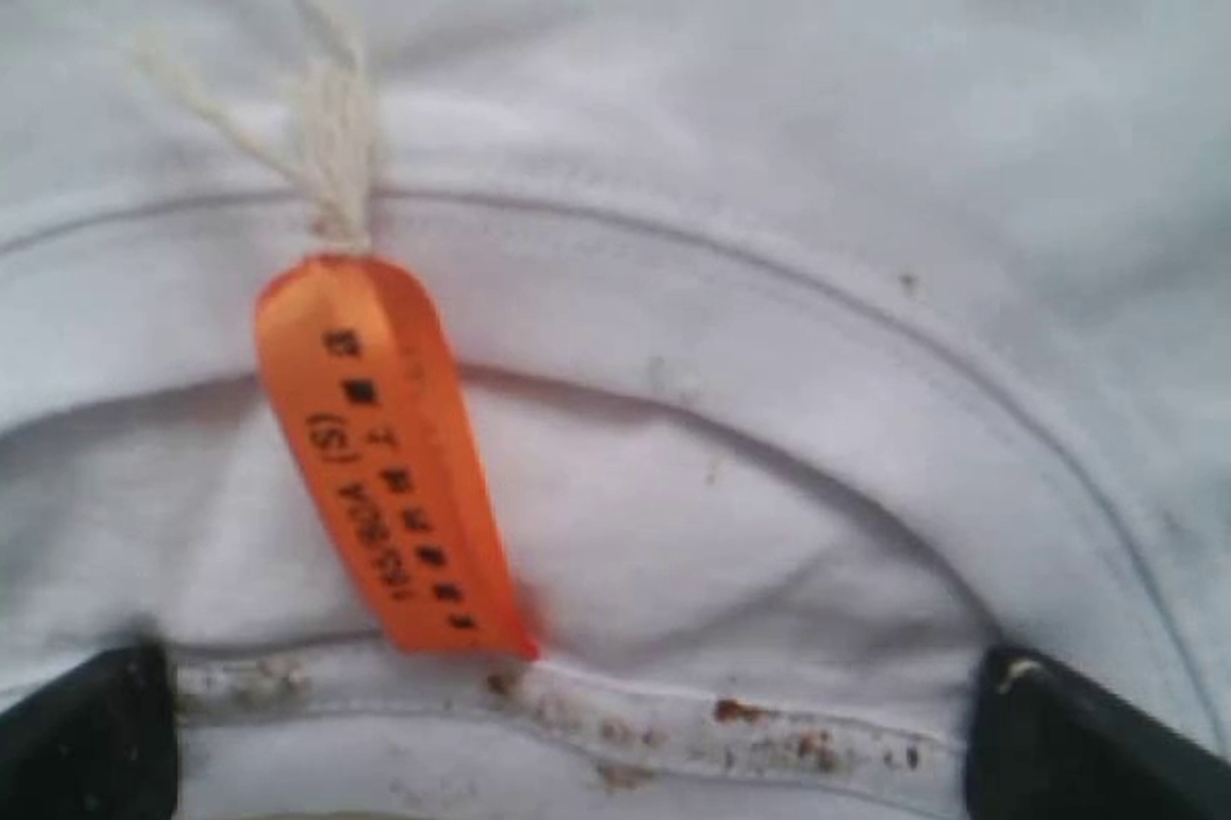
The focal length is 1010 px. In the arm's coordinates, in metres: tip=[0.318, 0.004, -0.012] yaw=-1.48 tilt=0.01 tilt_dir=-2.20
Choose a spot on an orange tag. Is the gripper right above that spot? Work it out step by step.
Orange tag: pixel (356, 362)
Where the gripper would land: (579, 707)
Offset right in the picture ≈ -0.021 m
Offset up in the picture ≈ 0.047 m
Picture right, in the arm's axes = (cos(yaw), sin(yaw)) = (cos(-1.48), sin(-1.48)) = (0.091, -0.996)
Picture up, in the arm's axes = (-sin(yaw), cos(yaw)) = (0.996, 0.091)
Move = offset right × picture right + offset up × picture up = -0.021 × (0.091, -0.996) + 0.047 × (0.996, 0.091) = (0.045, 0.025) m
Goal = tip + move = (0.318, 0.004) + (0.045, 0.025) = (0.363, 0.029) m
Distance to move = √(0.045² + 0.025²) = 0.051 m
Lined up (within 0.02 m)? 0.051 ≥ 0.02, so no
